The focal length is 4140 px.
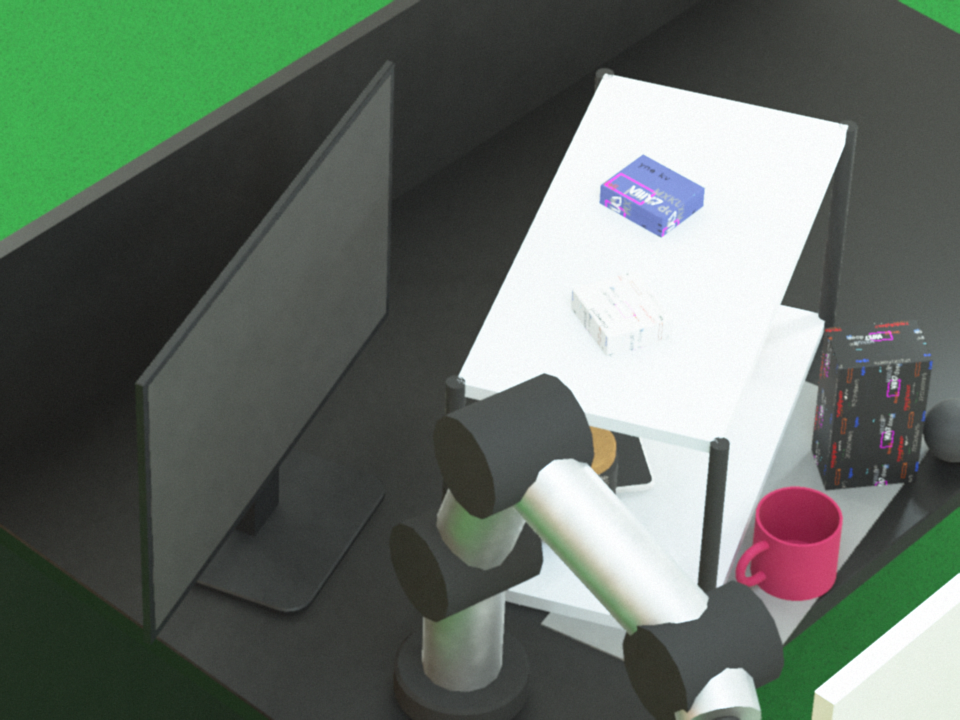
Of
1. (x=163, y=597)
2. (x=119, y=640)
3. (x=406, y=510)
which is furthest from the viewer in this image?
(x=119, y=640)

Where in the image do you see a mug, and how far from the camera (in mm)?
(793, 544), 4110 mm

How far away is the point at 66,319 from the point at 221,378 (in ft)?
1.223

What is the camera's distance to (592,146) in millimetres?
4256

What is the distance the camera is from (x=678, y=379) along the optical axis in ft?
13.087

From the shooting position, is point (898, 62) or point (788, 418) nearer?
point (788, 418)

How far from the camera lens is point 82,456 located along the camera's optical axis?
4.290 m

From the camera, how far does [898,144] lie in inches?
185.98

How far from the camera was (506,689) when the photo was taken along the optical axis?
13.150 feet

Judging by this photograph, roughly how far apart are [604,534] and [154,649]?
1.934 feet

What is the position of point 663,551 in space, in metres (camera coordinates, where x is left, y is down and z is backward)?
(-0.167, 0.174, -3.763)

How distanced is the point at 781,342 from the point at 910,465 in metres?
0.234

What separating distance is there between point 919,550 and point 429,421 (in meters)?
1.046

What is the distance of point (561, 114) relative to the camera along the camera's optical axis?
4746mm

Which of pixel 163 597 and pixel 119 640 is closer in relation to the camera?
pixel 163 597

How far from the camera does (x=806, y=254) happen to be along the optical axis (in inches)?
179.98

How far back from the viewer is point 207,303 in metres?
3.846

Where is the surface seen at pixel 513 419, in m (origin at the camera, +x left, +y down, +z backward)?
(-0.030, 0.054, -3.722)
